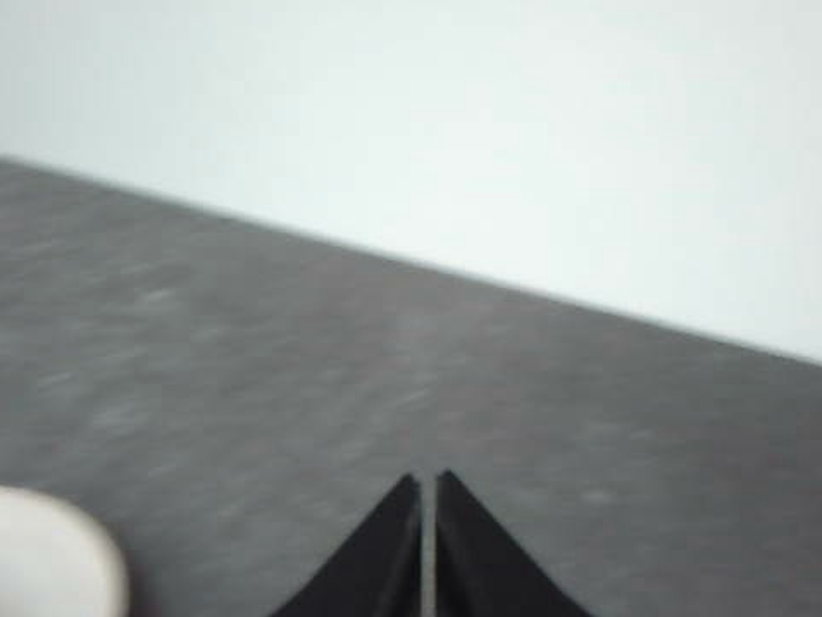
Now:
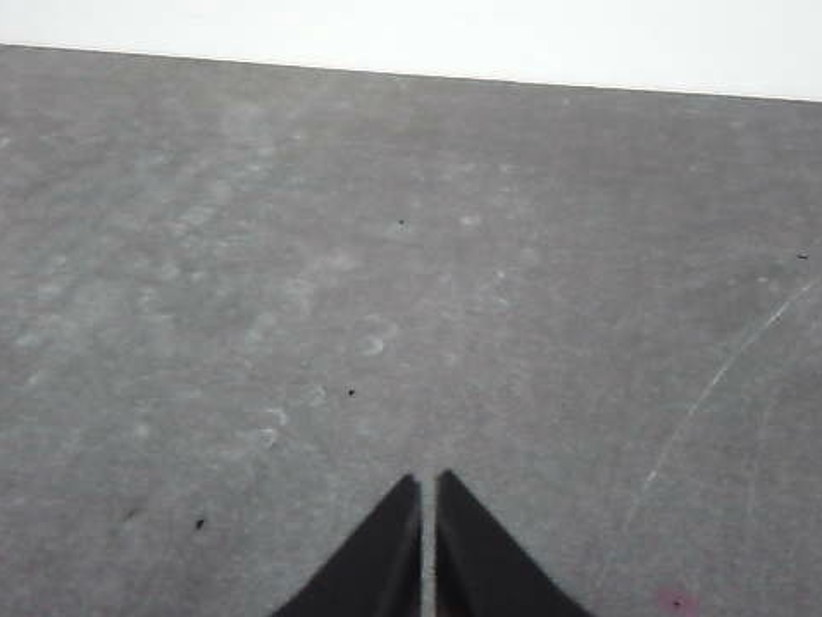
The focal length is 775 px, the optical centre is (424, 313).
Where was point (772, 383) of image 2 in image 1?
out of view
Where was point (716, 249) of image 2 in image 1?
out of view
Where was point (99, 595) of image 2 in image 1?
out of view
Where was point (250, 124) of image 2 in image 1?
[418, 342]
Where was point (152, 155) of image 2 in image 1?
[331, 366]
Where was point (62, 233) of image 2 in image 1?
[249, 445]
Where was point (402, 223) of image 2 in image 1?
[538, 488]
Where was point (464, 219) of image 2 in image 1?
[596, 495]
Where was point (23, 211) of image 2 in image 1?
[221, 413]
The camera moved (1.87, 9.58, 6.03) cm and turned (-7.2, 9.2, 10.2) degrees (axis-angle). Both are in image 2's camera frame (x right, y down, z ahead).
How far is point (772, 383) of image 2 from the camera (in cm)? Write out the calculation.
Match in image 1: out of view, so can't triangulate
Depth by eye ≈ 34.4 cm
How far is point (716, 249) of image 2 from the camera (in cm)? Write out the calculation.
Match in image 1: out of view, so can't triangulate
Depth by eye ≈ 44.7 cm
